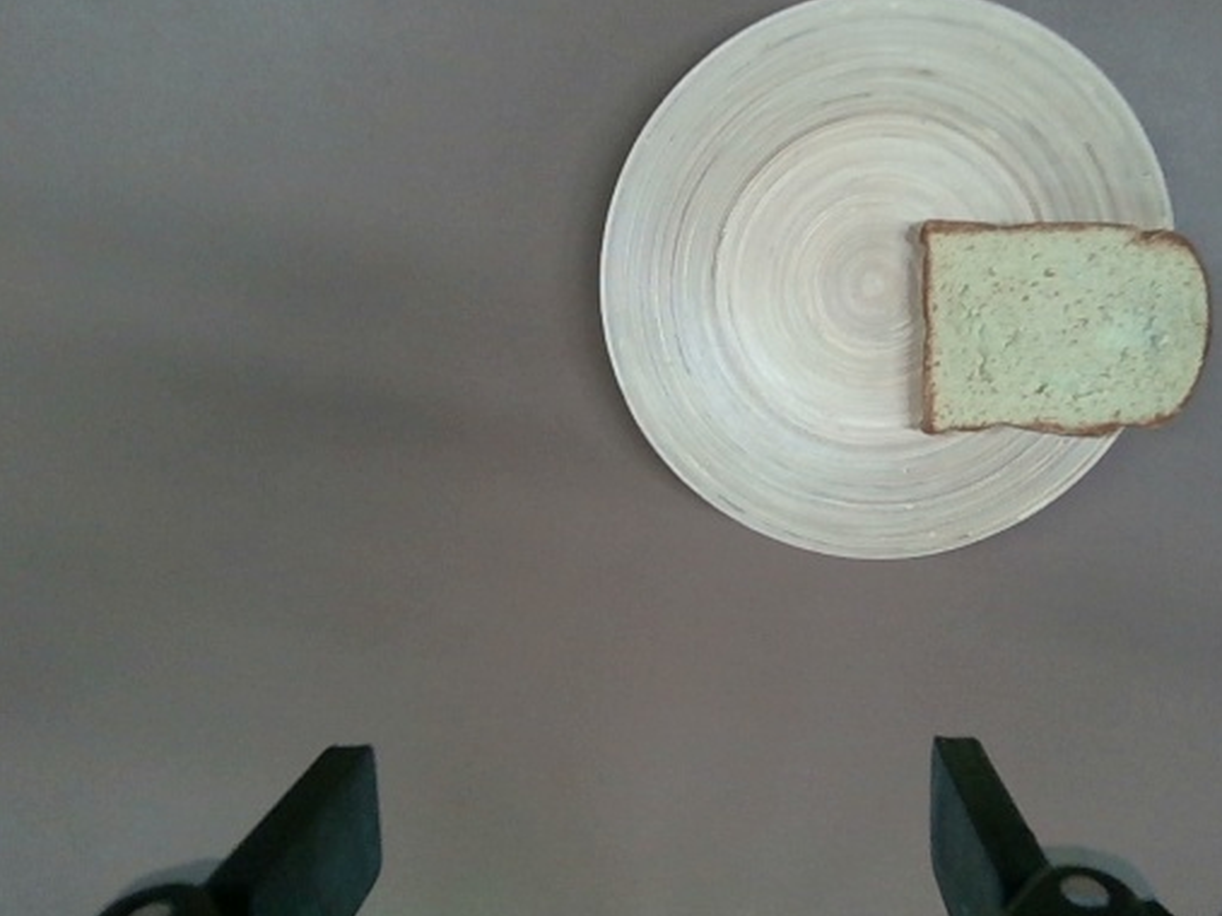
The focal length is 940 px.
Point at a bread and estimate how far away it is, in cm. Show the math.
Position in the image: (1061, 324)
Opposite edges: (924, 329), (1208, 329)
Size in pixels = 1208 - 924 = 284 px
Real size ≈ 14.1 cm
Distance from the camera = focal length * real size / size in pixels = 940 * 14.1 / 284 = 46.7 cm
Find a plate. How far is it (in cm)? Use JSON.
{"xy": [784, 278], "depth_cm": 52.2}
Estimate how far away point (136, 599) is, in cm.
58.3
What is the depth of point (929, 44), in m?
0.475
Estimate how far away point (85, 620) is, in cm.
58.7
